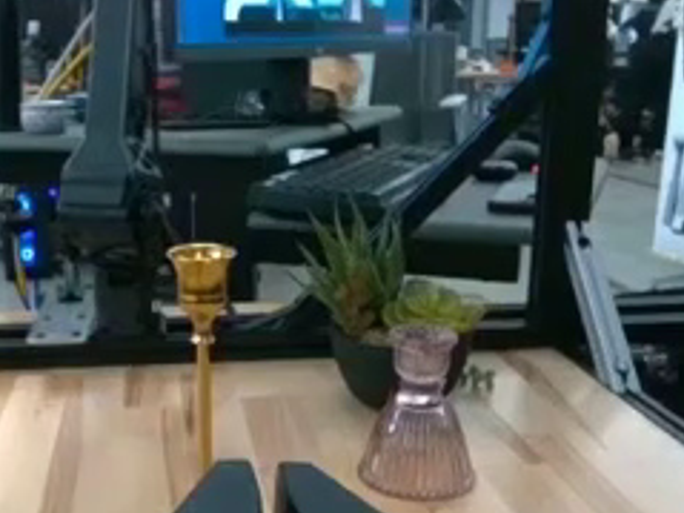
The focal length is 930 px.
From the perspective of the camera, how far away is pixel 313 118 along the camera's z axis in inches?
40.52

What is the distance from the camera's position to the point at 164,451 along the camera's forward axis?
521 mm

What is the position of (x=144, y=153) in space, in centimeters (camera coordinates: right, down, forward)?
(-14.5, -7.4, 66.8)

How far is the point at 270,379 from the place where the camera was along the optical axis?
63.3 centimetres

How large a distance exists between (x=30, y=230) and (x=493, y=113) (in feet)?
1.223

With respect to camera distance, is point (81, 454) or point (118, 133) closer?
point (81, 454)

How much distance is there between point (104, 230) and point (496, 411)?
29.4 cm

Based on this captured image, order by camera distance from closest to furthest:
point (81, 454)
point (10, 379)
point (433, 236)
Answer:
1. point (81, 454)
2. point (10, 379)
3. point (433, 236)

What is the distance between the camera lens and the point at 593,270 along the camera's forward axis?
68.6cm

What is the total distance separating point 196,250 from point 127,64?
28.2cm

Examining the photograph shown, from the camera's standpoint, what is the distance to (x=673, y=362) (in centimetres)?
71.3

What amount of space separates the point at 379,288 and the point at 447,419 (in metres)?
0.124

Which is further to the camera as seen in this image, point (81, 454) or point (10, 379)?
point (10, 379)

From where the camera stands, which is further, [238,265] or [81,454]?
[238,265]

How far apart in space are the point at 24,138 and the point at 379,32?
527 millimetres

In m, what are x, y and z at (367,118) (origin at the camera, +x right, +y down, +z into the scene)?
(0.024, -0.158, 1.121)

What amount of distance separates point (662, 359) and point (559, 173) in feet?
0.503

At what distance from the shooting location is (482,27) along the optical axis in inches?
136.25

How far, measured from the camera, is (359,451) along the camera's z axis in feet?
1.757

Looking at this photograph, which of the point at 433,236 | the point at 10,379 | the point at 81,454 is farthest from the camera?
the point at 433,236

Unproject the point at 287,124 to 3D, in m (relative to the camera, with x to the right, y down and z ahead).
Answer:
(-0.063, -0.139, 1.012)

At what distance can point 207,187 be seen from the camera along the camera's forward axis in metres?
0.908

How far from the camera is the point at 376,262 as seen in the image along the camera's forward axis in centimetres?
61.7
